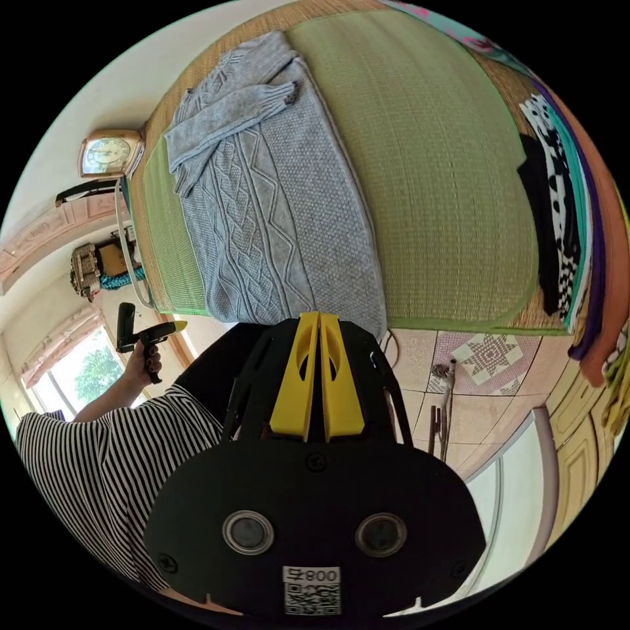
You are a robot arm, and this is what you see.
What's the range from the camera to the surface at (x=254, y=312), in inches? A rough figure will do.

15 inches

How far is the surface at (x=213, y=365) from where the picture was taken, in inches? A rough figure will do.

14 inches

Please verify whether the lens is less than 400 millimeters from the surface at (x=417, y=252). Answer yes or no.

yes

